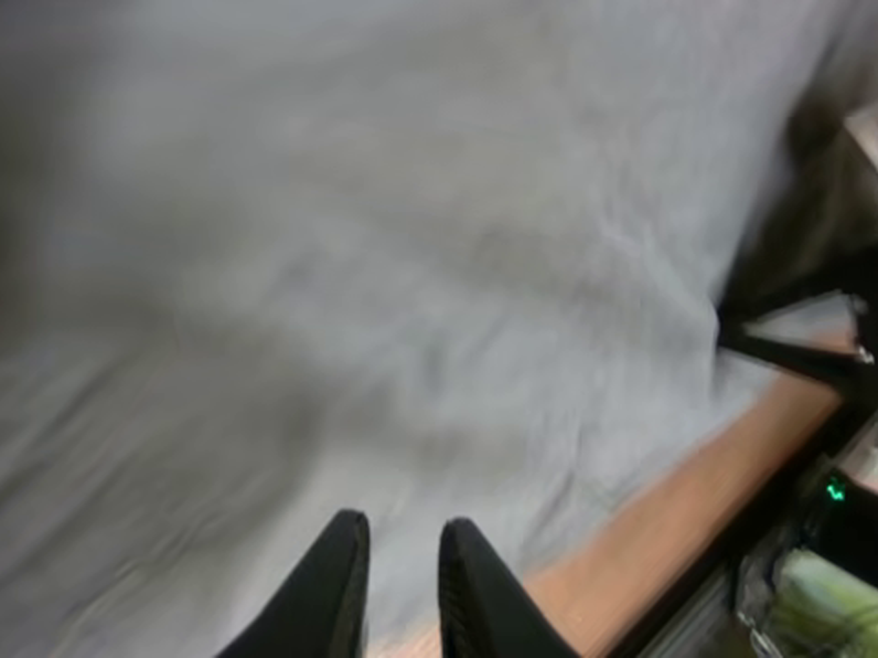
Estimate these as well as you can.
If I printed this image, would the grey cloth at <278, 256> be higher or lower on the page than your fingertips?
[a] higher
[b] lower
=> [a] higher
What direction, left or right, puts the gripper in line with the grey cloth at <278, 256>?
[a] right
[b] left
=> [b] left
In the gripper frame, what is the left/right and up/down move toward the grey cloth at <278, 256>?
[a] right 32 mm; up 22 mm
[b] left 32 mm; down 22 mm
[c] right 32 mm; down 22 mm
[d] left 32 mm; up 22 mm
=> [d] left 32 mm; up 22 mm
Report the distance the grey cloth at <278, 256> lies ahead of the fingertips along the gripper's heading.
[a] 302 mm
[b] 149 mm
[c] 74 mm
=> [c] 74 mm
